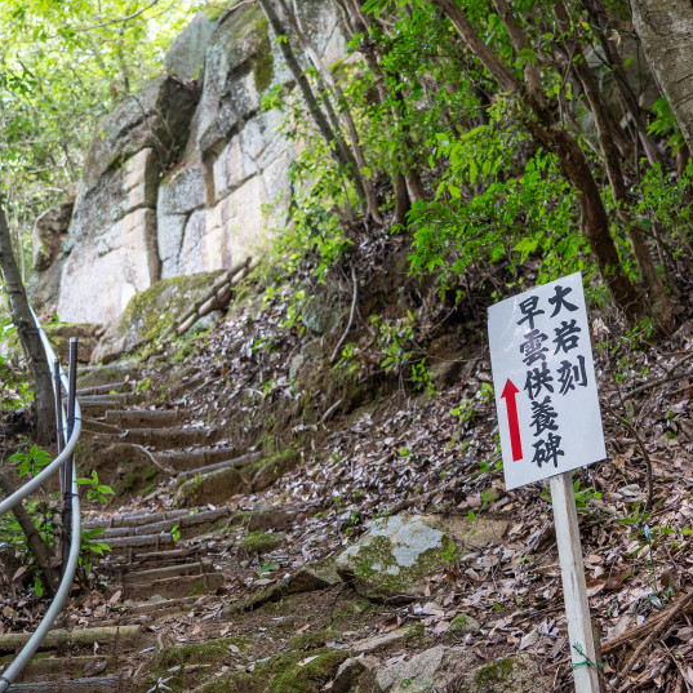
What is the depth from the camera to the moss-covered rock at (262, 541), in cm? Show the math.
Edges: (238, 543), (284, 542)
True span across the line of sight ≈ 33.6 cm
Apparent span = √((284 − 238)² + (543 − 542)²) = 46 px
Focal length ≈ 940 px
Depth = focal length × true span ÷ apparent span = 940 × 33.6 ÷ 46 = 686.6 cm
